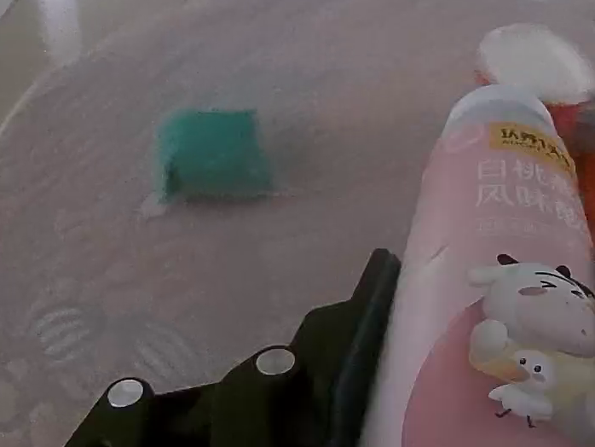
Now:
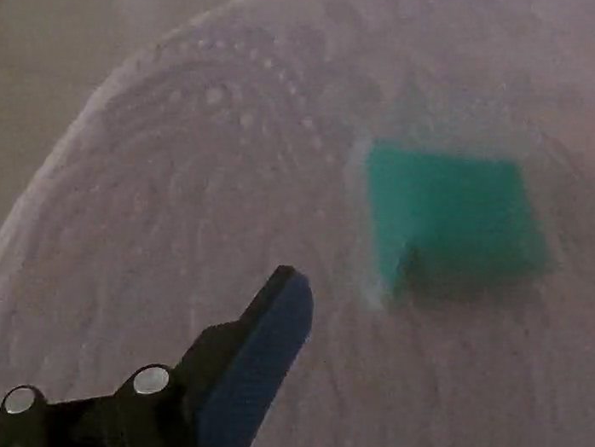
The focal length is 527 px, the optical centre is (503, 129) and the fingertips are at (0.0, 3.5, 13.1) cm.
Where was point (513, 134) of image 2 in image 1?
[278, 106]
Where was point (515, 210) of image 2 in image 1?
[251, 143]
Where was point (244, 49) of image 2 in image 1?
[95, 76]
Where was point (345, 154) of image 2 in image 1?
[152, 131]
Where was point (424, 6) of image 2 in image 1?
[229, 28]
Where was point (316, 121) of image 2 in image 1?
[137, 113]
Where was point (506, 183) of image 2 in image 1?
[249, 127]
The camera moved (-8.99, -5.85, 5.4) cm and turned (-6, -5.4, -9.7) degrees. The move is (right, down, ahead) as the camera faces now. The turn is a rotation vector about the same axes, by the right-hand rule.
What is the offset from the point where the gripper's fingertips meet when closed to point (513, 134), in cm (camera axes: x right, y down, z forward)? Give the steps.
Same point in image 1: (278, 106)
Lens distortion: too large to triangulate
Depth by eye ≈ 20.7 cm
Right of the camera = (x − centre x) × depth ÷ focal length = (513 − 503) × 20.7 ÷ 527 = 0.4 cm
Down from the camera = (y − centre y) × depth ÷ focal length = (134 − 129) × 20.7 ÷ 527 = 0.2 cm
From the fingertips = (right, down, depth) − fingertips = (0.4, 0.2, 20.7) − (0.0, 3.5, 13.1) = (0.4, -3.3, 7.6) cm
Would the fingertips close on that exact spot? no
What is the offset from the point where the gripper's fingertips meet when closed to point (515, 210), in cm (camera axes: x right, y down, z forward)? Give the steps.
Same point in image 1: (251, 143)
Lens distortion: too large to triangulate
Depth by eye ≈ 16.3 cm
Right of the camera = (x − centre x) × depth ÷ focal length = (515 − 503) × 16.3 ÷ 527 = 0.4 cm
Down from the camera = (y − centre y) × depth ÷ focal length = (210 − 129) × 16.3 ÷ 527 = 2.5 cm
From the fingertips = (right, down, depth) − fingertips = (0.4, 2.5, 16.3) − (0.0, 3.5, 13.1) = (0.4, -1.0, 3.2) cm
Would the fingertips close on that exact spot? no
